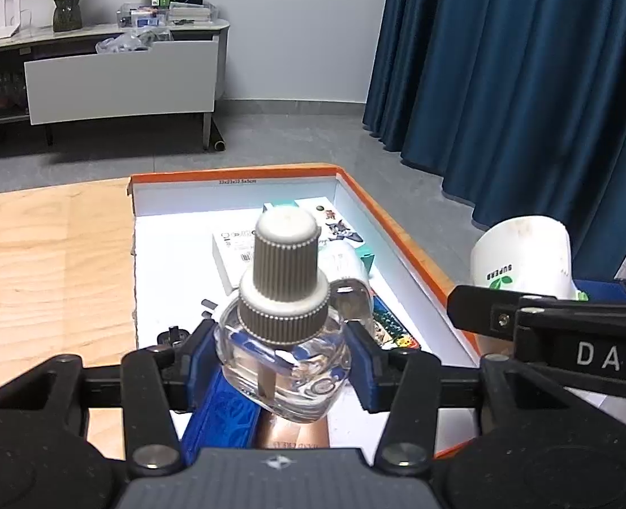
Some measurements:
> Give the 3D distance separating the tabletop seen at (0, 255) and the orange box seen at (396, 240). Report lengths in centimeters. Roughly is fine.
About 38 cm
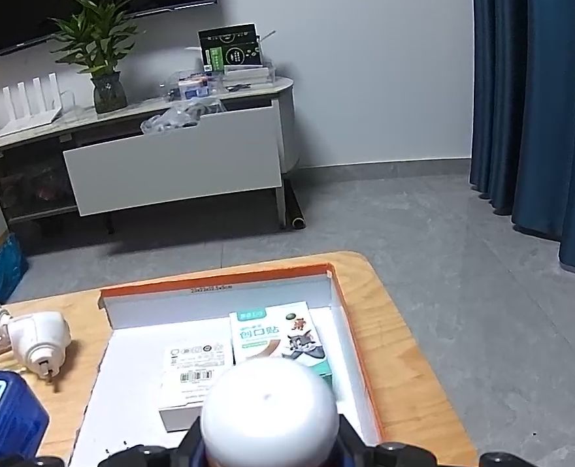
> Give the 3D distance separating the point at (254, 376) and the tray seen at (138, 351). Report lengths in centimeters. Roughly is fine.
About 37 cm
